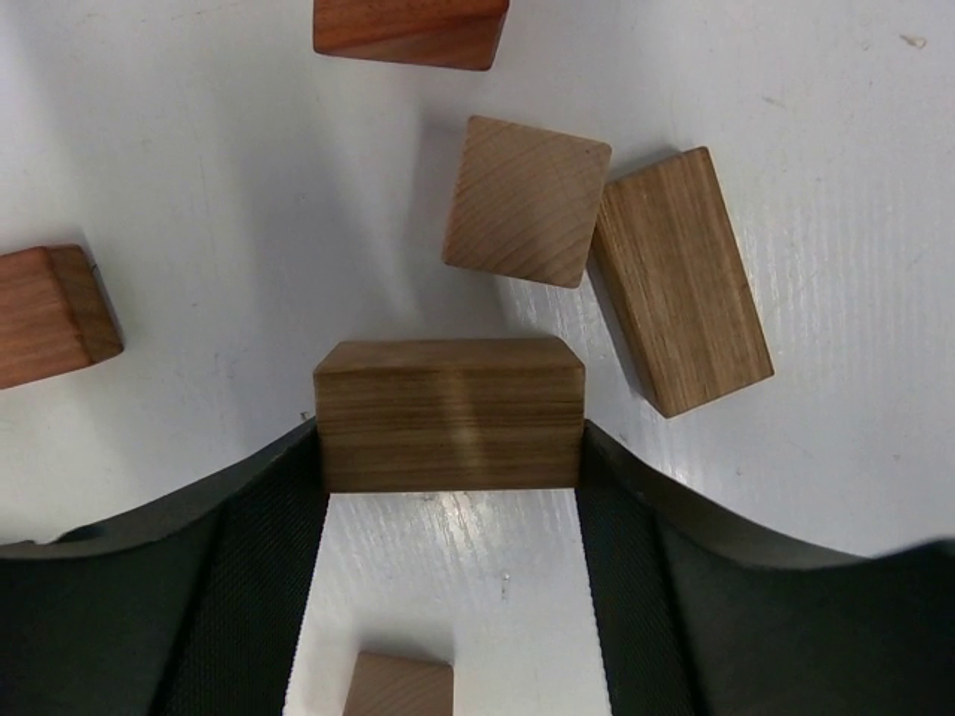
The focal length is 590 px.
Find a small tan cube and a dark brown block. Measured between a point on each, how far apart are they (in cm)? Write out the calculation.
Small tan cube: at (528, 190), depth ≈ 11.7 cm
Dark brown block: at (57, 328), depth ≈ 13.5 cm
Offset in the image plane ≈ 11.1 cm
Depth offset = 13.5 - 11.7 = 1.8 cm
Total distance = √(offset in the image plane² + depth offset²) = √(11.1² + 1.8²) = 11.2 cm
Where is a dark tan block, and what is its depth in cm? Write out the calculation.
Position in the image: (664, 245)
Edges: (642, 172), (717, 397)
Size in pixels = √((717 - 642)² + (397 - 172)²) = 237 px
Real size ≈ 5.8 cm
Distance from the camera = focal length · real size / size in pixels = 590 · 5.8 / 237 = 14.4 cm
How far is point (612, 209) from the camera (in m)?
0.133
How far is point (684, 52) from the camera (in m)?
0.138
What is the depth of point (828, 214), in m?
0.149
